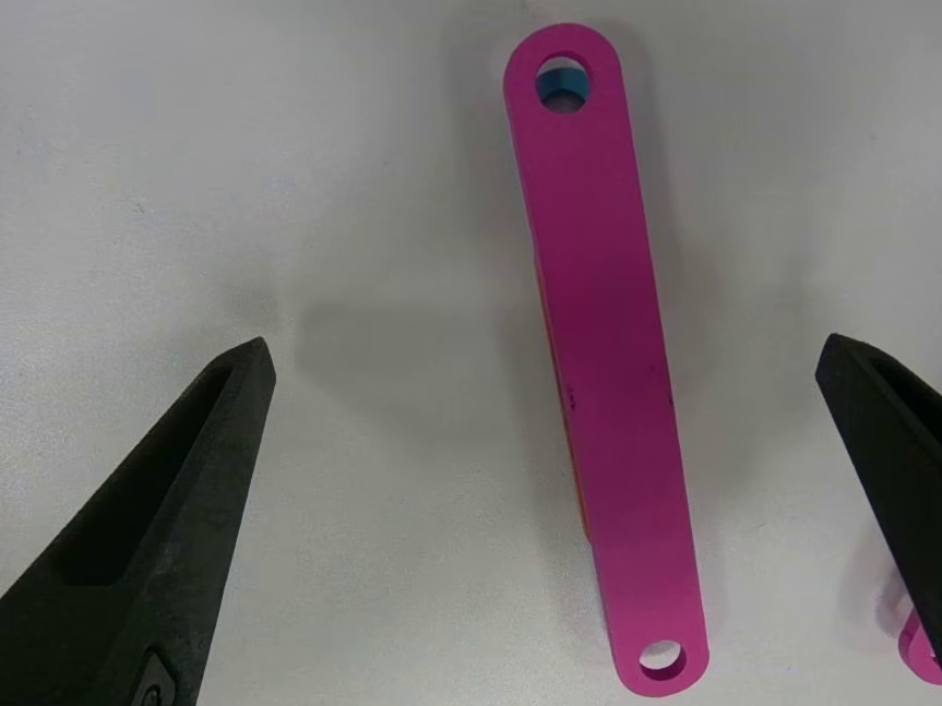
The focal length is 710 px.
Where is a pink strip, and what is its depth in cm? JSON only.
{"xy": [574, 151], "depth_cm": 11.7}
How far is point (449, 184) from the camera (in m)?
0.13
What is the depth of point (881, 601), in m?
0.15
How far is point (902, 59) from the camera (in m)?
0.13
